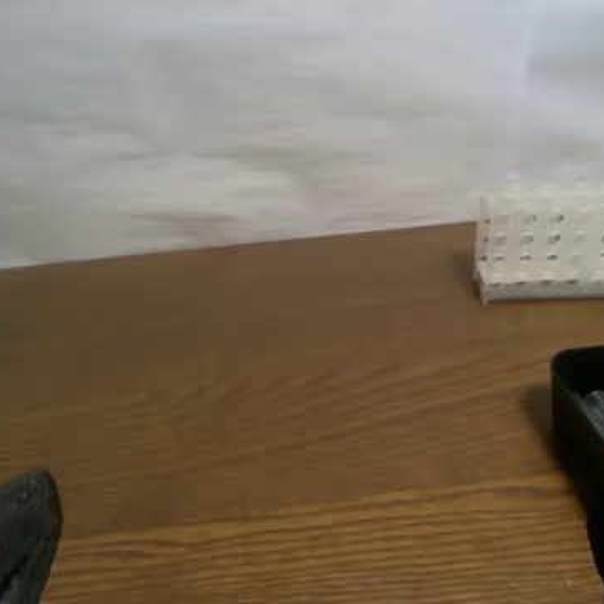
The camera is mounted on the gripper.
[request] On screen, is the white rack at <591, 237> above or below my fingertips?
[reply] above
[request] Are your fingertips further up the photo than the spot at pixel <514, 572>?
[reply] yes
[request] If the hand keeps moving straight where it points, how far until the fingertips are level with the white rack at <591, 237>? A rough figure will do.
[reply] about 38 cm
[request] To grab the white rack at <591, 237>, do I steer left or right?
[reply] right
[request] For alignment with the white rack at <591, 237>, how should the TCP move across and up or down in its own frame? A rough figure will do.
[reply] right 21 cm, down 8 cm
